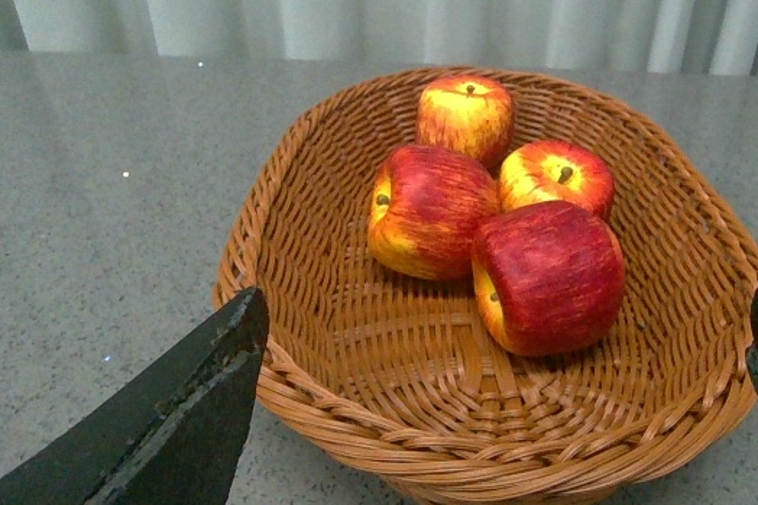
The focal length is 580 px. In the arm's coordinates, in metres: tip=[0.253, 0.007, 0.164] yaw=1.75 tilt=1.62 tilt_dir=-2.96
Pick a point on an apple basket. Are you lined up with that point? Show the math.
Apple basket: at (320, 239)
Spot straight below the gripper: below the picture
Error right in the picture ~ -0.077 m
Error up in the picture ~ 0.195 m
Picture right, in the arm's axes = (cos(yaw), sin(yaw)) = (cos(1.75), sin(1.75)) = (-0.178, 0.984)
Picture up, in the arm's axes = (-sin(yaw), cos(yaw)) = (-0.984, -0.178)
Move = error right * picture right + error up * picture up = -0.077 * (-0.178, 0.984) + 0.195 * (-0.984, -0.178) = (-0.178, -0.110) m
New position = tip + move = (0.253, 0.007) + (-0.178, -0.110) = (0.075, -0.103) m
Distance to move = sqrt((-0.178)**2 + (-0.110)**2) = 0.209 m
Lined up (within 0.02 m)? 0.209 >= 0.02, so no
